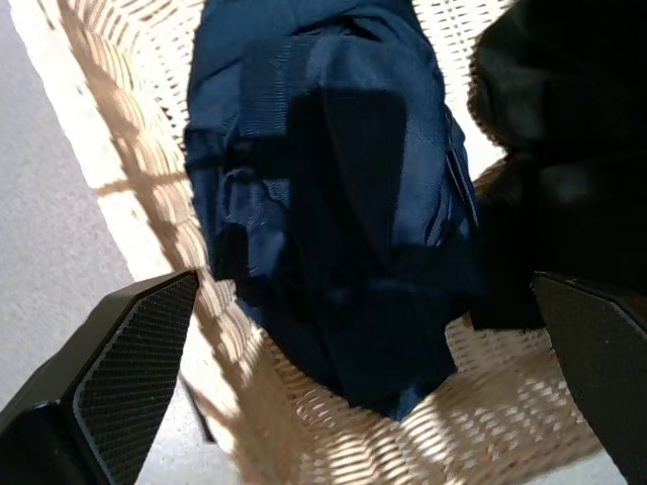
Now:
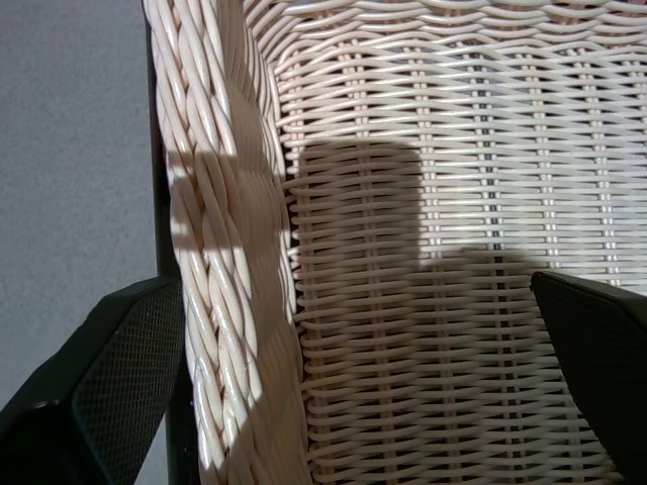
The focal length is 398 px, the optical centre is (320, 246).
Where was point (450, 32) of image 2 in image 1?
out of view
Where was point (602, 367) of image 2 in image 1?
on the gripper
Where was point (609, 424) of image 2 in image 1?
on the gripper
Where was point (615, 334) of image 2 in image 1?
on the gripper
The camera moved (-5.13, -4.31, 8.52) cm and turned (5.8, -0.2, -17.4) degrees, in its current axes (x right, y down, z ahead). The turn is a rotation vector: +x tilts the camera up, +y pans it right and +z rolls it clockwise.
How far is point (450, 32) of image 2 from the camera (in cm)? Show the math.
Match in image 1: out of view, so can't triangulate
Depth by eye ≈ 15.3 cm
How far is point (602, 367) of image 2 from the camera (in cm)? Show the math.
Match in image 1: it moves with the camera, so can't triangulate
Depth by eye ≈ 8.2 cm
